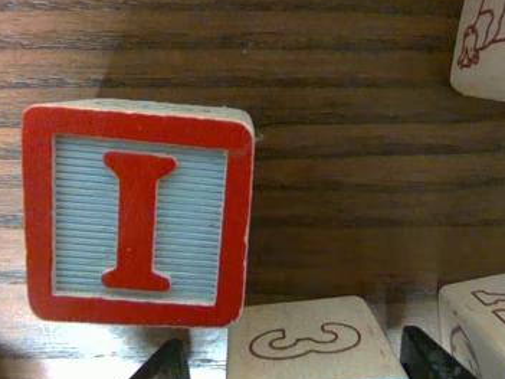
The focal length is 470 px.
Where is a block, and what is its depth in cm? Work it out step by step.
Pixel: (137, 165)
Edge pixels: (25, 206), (248, 219)
Span in the image = sqrt((248 - 25)^2 + (219 - 206)^2) = 223 px
Physical span ≈ 3.0 cm
Distance from the camera = focal length * physical span / span in the image = 470 * 3.0 / 223 = 6.3 cm
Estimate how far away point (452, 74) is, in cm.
9.0
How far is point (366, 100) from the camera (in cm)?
9.3
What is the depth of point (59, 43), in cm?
8.6
